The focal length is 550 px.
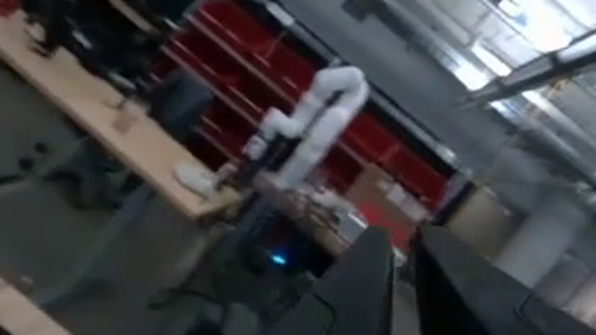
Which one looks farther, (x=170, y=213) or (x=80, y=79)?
(x=170, y=213)

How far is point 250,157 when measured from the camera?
2.58 meters

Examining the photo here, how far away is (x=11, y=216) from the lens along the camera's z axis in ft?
9.42

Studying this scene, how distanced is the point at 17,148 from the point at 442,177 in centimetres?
326.6

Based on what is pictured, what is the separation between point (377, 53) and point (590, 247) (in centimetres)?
268.0

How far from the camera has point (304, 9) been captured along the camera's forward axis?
5152 mm

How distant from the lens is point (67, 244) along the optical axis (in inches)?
117.74

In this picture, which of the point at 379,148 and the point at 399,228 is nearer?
the point at 399,228

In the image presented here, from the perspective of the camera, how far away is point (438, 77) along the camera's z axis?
5075 millimetres

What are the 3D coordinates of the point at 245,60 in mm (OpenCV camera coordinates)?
(-447, -938, 4878)

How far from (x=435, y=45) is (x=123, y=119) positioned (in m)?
3.29

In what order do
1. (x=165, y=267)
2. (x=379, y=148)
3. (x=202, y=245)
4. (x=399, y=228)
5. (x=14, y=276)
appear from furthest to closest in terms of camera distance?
(x=379, y=148), (x=202, y=245), (x=165, y=267), (x=399, y=228), (x=14, y=276)

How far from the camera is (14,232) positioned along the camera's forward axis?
2.78m

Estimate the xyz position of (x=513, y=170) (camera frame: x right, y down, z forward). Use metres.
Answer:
(2.022, 0.033, 4.964)

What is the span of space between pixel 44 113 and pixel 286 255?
209.9cm

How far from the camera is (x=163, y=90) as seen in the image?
3701 mm

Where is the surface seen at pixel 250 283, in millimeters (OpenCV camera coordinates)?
(-257, 646, 3144)

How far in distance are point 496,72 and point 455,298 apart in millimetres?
4949

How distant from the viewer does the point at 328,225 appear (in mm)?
2395

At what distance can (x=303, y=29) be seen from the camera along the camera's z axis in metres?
5.01

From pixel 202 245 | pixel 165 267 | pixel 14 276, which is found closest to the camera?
pixel 14 276

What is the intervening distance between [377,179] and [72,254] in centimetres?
165.4
